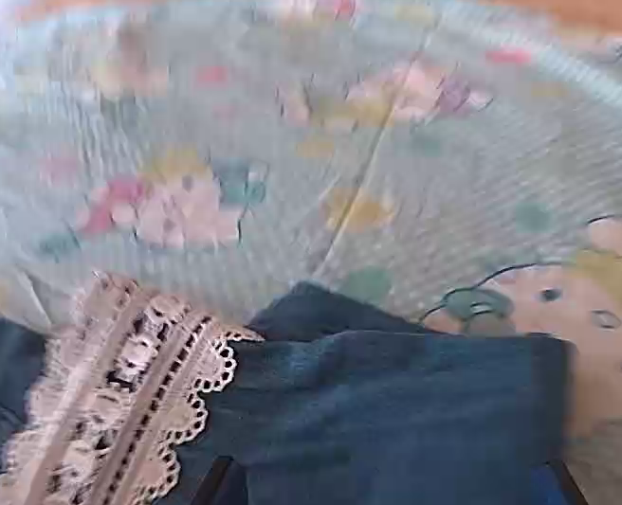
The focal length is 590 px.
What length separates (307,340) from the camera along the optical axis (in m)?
0.202

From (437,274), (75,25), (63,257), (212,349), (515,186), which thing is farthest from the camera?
(75,25)

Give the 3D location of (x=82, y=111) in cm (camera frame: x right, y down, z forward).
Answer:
(-18.0, -11.3, 42.4)

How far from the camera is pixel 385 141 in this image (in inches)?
12.35

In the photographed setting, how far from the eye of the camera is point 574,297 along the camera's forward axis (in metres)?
0.211

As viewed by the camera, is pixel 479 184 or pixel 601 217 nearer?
pixel 601 217

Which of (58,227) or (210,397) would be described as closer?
(210,397)

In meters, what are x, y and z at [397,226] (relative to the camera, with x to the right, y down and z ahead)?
(0.039, -0.012, 0.262)

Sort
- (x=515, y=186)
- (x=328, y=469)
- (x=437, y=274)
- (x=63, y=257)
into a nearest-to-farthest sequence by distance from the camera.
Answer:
(x=328, y=469), (x=437, y=274), (x=515, y=186), (x=63, y=257)

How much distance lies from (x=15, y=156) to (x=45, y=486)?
1.019 feet

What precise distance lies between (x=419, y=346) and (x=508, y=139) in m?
0.152

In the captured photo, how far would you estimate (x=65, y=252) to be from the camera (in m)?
0.302

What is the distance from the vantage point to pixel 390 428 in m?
0.174

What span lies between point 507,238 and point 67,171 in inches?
11.05

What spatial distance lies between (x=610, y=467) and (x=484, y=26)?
0.340 metres

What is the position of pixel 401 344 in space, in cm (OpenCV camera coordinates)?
(3.1, 3.2, 19.7)

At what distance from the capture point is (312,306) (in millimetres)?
211

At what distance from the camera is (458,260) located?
0.788 feet

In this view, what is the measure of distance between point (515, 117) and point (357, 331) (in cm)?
17.7

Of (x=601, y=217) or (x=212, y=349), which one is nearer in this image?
(x=212, y=349)

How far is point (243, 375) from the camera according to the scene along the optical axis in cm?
19.1

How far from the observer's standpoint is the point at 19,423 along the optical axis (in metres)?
0.202

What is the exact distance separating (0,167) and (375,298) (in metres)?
0.322
